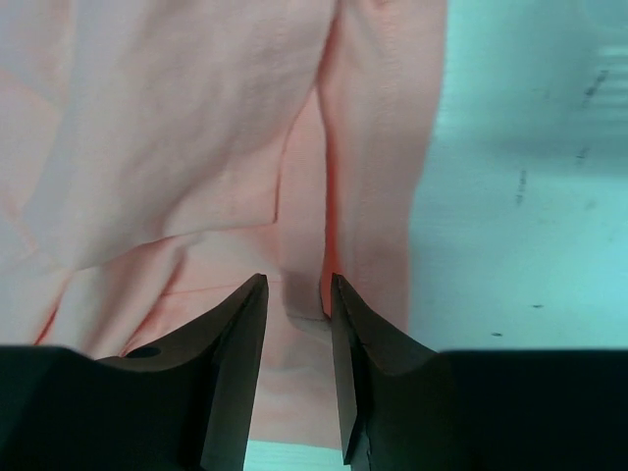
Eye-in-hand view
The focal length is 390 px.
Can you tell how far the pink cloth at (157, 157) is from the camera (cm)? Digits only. 13.3
